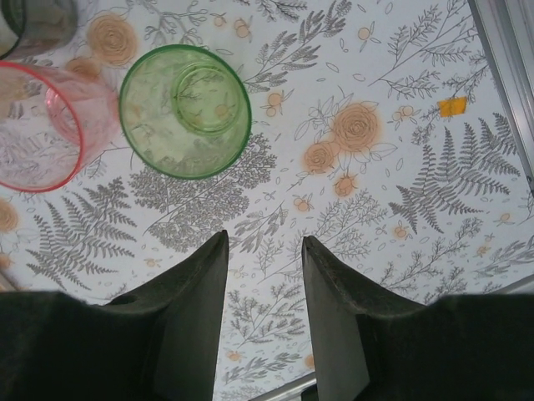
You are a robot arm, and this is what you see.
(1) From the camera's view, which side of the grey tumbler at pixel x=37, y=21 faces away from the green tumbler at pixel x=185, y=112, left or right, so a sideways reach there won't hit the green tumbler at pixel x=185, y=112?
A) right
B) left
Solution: B) left
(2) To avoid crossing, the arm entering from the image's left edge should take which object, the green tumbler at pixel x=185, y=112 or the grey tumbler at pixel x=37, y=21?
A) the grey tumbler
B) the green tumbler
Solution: A) the grey tumbler
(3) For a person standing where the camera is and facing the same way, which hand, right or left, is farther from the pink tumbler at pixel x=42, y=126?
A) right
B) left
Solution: A) right
